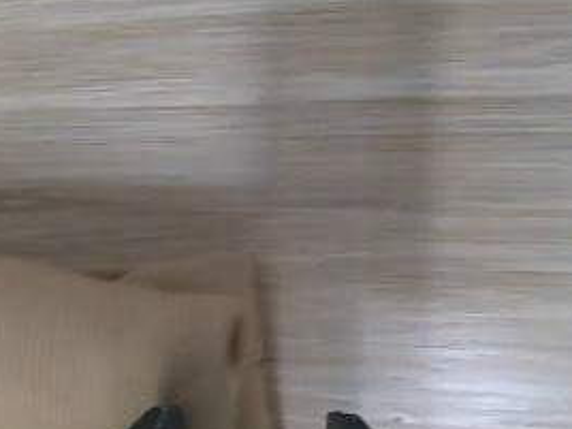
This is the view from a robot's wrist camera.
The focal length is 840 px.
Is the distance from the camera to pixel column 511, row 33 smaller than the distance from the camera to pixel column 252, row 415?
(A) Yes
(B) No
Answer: A
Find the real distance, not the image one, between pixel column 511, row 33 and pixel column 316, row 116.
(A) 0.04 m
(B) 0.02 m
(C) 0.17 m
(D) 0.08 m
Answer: A
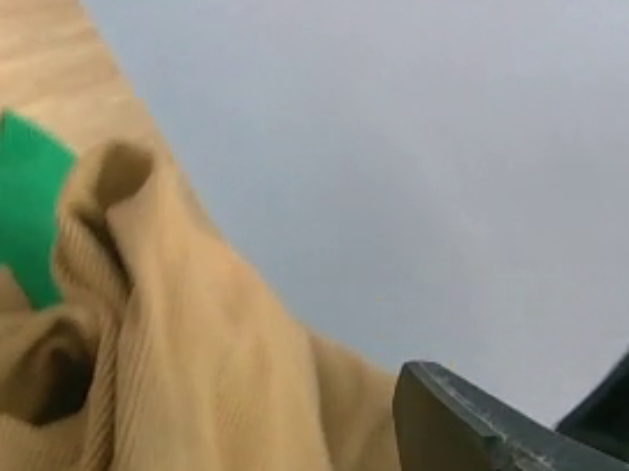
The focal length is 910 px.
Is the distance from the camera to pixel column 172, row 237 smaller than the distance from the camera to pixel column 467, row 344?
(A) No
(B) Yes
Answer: B
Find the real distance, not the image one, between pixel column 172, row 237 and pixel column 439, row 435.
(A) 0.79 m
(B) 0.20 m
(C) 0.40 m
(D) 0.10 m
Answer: D
